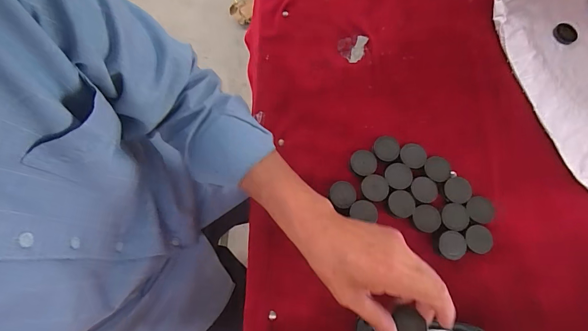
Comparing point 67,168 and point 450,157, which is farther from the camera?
point 450,157

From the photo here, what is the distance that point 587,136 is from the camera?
1.439 feet

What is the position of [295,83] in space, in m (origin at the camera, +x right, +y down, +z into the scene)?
(0.002, -0.112, 0.461)

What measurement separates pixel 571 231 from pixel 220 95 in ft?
1.484

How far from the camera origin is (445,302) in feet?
0.907

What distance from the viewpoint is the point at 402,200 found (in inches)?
16.01

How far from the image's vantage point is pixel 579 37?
49.7 centimetres

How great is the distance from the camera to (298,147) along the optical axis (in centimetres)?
43.4

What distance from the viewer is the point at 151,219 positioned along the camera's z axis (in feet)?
1.444

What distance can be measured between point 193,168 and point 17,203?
0.161 m

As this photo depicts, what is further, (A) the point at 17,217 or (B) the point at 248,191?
(B) the point at 248,191

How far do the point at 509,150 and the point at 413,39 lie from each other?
201mm

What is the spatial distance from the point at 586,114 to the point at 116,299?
644mm

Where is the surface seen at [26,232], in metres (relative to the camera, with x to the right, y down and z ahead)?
(-0.202, 0.050, 0.253)

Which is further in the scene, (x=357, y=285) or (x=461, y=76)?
(x=461, y=76)

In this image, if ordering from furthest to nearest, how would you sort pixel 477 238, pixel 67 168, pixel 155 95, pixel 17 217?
pixel 477 238 > pixel 155 95 > pixel 67 168 > pixel 17 217

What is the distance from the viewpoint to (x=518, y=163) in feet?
1.417

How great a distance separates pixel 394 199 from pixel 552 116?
249mm

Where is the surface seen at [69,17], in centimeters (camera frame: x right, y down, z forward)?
(-15.7, -10.3, 23.4)

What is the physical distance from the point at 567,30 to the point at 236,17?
1114 millimetres

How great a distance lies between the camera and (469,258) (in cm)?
41.3

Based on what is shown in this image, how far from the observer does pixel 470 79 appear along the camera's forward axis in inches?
18.16

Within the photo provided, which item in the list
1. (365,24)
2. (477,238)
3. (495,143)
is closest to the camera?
(477,238)
